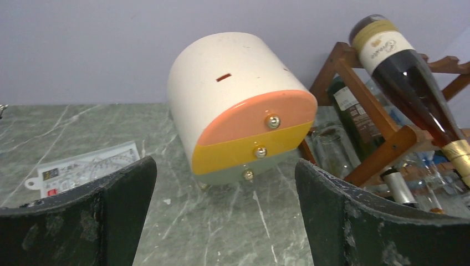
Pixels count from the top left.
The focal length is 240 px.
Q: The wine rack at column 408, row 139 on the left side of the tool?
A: No.
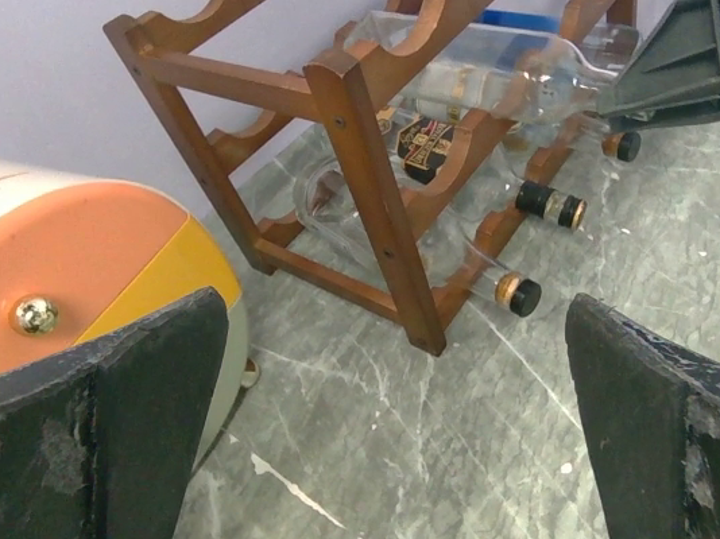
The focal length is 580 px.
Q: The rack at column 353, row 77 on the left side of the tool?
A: Yes.
